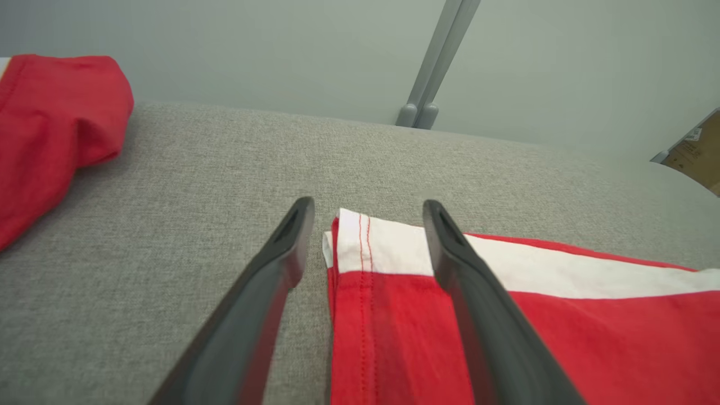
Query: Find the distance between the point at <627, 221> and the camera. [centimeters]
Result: Its depth is about 24.9 centimeters.
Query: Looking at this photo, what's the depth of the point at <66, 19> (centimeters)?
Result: Approximately 31.7 centimeters.
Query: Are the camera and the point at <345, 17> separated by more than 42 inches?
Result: No.
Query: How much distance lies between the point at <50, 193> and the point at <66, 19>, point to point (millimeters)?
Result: Best guess: 370 millimeters.
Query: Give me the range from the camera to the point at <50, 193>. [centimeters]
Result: 12.0 centimeters, roughly.
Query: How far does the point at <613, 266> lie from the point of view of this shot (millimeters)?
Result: I'd say 192 millimeters.
